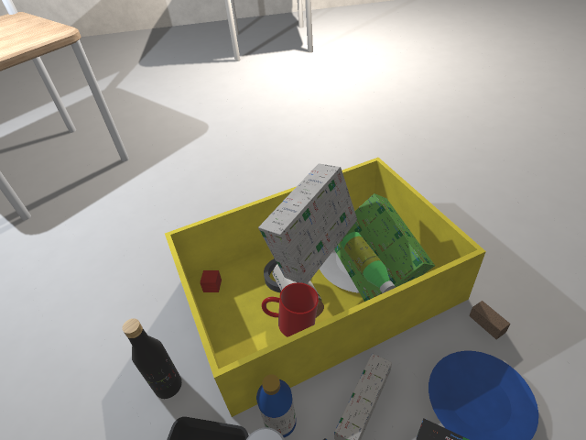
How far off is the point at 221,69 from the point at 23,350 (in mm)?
1551

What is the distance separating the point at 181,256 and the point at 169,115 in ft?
3.079

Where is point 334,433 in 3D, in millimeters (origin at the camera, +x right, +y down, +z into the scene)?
(77, 391, 758)

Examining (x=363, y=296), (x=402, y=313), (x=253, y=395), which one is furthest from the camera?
(x=363, y=296)

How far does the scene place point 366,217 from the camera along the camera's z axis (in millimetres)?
971

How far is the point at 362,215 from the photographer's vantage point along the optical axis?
98.0 centimetres

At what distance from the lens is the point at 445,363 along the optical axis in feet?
2.808

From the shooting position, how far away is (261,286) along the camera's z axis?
3.458 ft

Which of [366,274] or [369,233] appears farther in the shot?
[369,233]

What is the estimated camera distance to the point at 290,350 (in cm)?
76.6

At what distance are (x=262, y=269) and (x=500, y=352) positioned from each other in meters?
0.587

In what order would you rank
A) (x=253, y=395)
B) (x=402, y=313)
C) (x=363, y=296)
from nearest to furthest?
1. (x=253, y=395)
2. (x=402, y=313)
3. (x=363, y=296)

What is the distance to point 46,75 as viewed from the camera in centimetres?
155.1

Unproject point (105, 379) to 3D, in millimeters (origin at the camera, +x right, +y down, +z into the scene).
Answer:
(-410, 350, 904)

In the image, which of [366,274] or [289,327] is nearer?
[289,327]

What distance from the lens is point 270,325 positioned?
38.11 inches

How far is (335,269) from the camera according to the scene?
106.4 centimetres

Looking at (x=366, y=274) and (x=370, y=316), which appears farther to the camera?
(x=366, y=274)

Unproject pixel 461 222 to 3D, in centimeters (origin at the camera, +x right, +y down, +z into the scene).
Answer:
(47.9, 0.6, 117.0)

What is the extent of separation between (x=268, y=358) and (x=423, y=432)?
29.2 centimetres

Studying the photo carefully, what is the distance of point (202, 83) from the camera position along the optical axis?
196.0cm

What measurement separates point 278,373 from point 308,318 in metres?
0.120

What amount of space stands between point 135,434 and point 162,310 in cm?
29.2
